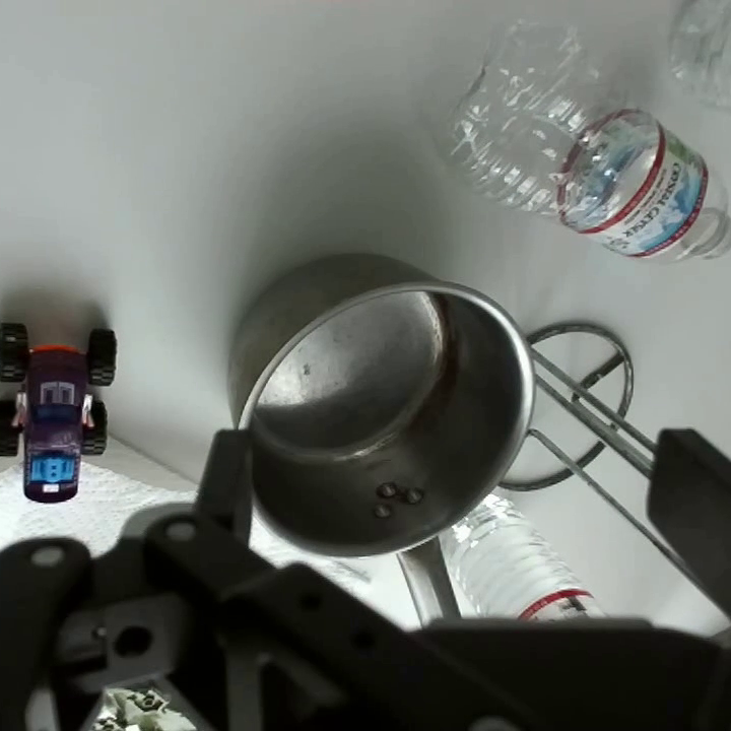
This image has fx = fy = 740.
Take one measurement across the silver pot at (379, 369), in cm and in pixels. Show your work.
Actual size ≈ 14.8 cm
Edge pixels: (316, 553), (424, 273)
Size in the image = sqrt((424 - 316)^2 + (553 - 273)^2) = 300 px
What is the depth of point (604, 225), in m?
0.37
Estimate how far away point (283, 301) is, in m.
0.36
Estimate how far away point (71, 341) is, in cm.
37.0
